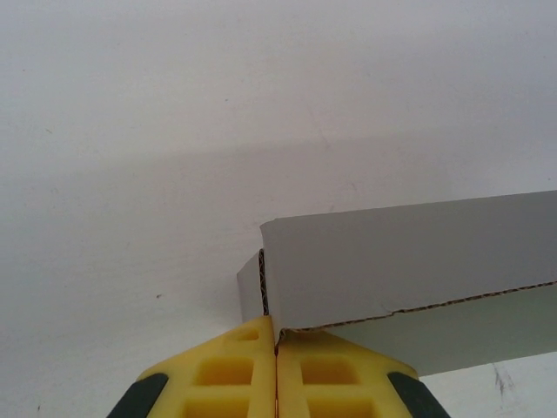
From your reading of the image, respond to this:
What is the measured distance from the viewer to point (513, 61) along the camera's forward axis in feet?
0.866

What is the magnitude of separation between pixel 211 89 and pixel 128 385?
0.176 metres

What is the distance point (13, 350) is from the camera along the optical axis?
16.7 cm

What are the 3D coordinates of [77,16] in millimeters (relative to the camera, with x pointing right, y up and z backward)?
(-127, 124, -217)

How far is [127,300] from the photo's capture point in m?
0.180

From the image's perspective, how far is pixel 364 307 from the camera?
0.081 m

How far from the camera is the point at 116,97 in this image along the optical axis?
0.207 meters

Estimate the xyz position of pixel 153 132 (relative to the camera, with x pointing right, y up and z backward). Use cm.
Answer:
(-7.4, 4.6, -20.6)

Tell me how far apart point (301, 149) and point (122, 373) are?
16.0 cm

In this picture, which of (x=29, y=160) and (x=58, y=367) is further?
(x=29, y=160)

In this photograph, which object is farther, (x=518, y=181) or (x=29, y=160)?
(x=518, y=181)

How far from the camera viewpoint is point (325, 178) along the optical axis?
215 mm

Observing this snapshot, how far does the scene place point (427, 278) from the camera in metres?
0.090

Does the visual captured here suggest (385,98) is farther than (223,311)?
Yes

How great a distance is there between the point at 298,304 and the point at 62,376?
0.154m

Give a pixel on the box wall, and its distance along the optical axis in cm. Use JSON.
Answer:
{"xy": [409, 271], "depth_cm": 9.1}

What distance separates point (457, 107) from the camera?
0.245 metres

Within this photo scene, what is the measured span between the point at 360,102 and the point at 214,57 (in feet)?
0.337
